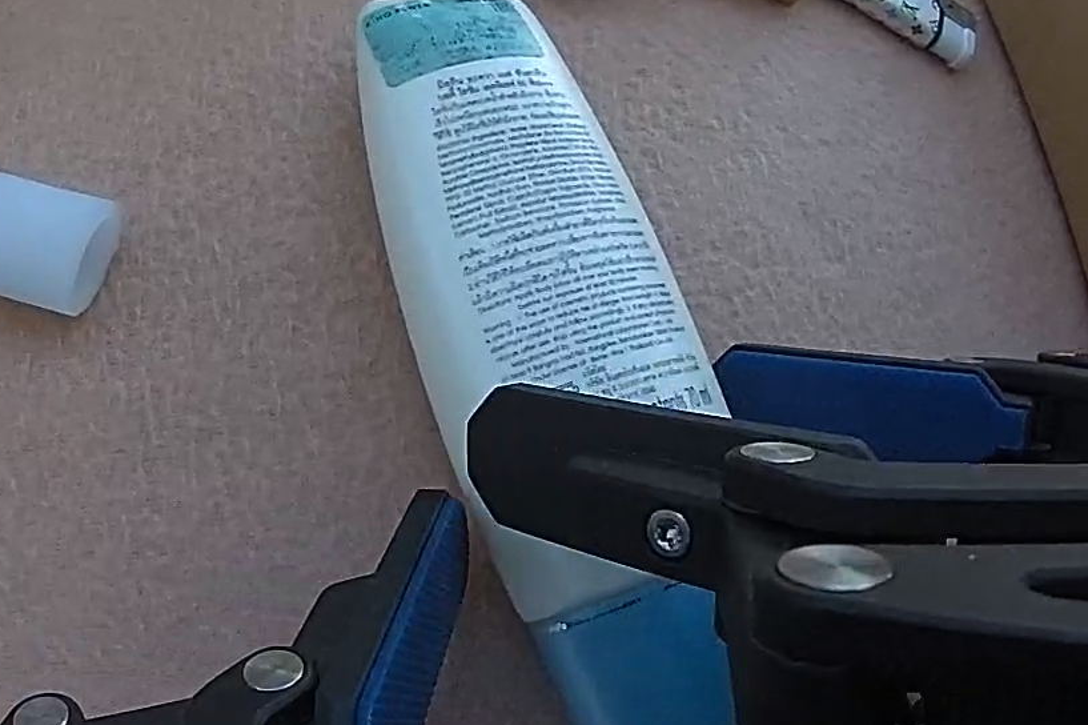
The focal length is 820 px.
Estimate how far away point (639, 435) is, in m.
0.09
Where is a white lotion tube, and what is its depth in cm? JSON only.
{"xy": [526, 263], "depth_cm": 12.7}
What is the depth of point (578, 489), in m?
0.09
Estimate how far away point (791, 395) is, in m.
0.14
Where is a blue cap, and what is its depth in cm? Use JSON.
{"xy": [637, 667], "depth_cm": 11.4}
